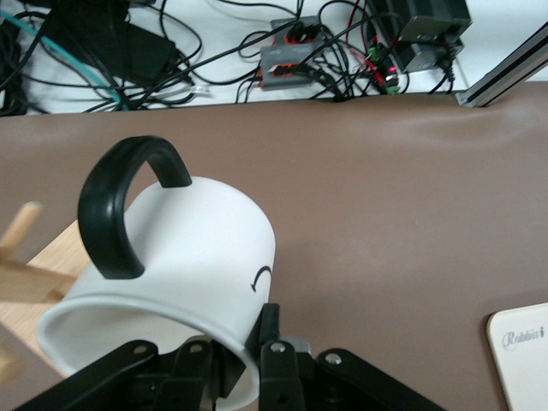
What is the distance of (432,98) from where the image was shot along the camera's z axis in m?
0.65

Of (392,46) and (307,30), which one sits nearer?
(307,30)

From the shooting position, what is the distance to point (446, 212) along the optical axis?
57.8 cm

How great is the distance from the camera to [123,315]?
0.18 m

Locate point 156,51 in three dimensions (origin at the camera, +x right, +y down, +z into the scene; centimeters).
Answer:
(-19.1, -25.0, 52.3)

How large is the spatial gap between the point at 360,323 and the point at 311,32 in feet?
1.62

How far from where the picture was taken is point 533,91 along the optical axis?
70.9 centimetres

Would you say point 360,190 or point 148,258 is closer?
point 148,258

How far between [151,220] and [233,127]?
16.39 inches

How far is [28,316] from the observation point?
1.322ft

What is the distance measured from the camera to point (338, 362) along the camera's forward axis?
0.11 metres

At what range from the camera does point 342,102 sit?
0.60 m

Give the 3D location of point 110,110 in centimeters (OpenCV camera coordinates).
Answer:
(-25.9, -15.3, 51.2)

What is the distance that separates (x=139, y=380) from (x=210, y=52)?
585 millimetres

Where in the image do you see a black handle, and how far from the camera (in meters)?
[121,206], 0.111 meters

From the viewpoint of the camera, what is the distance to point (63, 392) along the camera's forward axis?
9.2 centimetres

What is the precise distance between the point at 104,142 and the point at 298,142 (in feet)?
0.98

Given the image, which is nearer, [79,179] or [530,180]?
[79,179]
